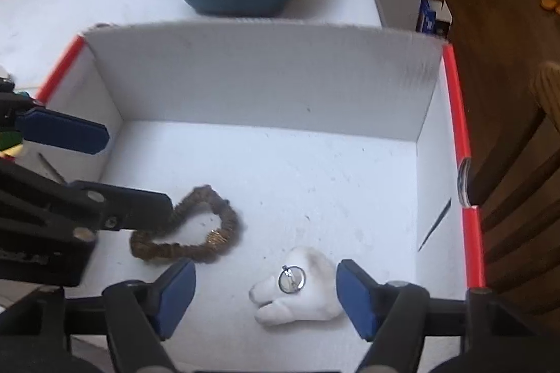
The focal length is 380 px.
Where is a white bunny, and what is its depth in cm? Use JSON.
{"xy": [306, 296], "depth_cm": 22.5}
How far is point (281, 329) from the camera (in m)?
0.24
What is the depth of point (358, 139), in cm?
31.6
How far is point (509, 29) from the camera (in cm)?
156.6
